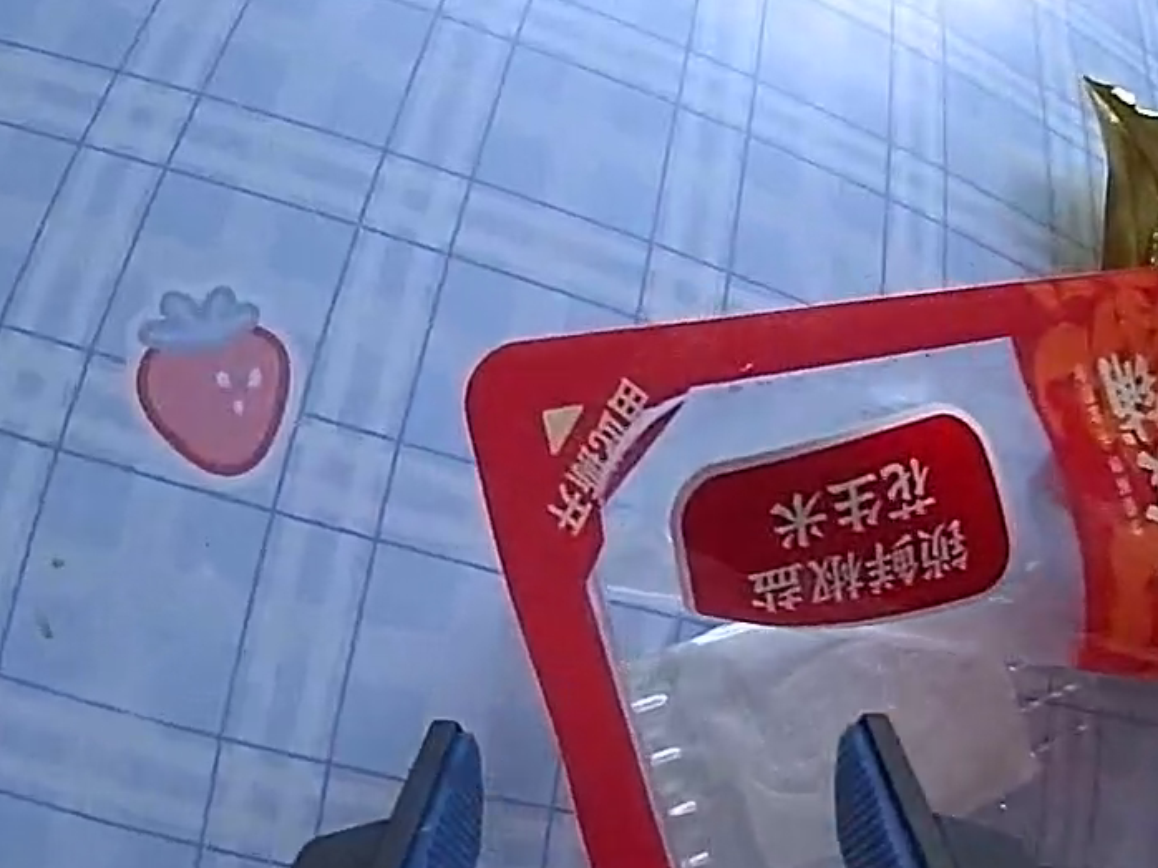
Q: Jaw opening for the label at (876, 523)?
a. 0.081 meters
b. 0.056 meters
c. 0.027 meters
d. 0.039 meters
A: c
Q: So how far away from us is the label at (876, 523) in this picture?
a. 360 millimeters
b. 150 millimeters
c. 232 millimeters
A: b
